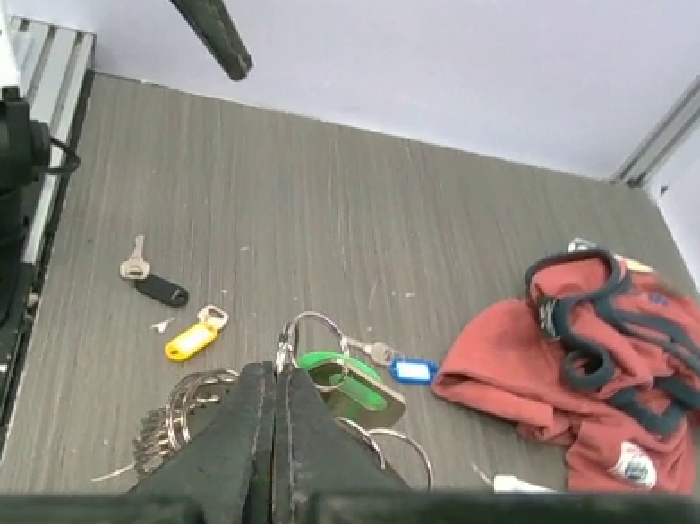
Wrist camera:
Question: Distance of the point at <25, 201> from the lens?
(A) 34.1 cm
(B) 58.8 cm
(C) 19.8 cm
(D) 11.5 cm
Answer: B

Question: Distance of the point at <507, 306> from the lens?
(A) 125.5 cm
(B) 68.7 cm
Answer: B

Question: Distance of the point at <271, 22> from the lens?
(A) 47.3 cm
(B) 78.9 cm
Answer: B

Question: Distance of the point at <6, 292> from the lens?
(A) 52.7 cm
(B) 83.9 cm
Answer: A

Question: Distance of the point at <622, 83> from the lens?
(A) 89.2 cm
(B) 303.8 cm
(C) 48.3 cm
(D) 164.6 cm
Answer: A

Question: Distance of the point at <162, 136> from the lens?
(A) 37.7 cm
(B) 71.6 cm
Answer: B

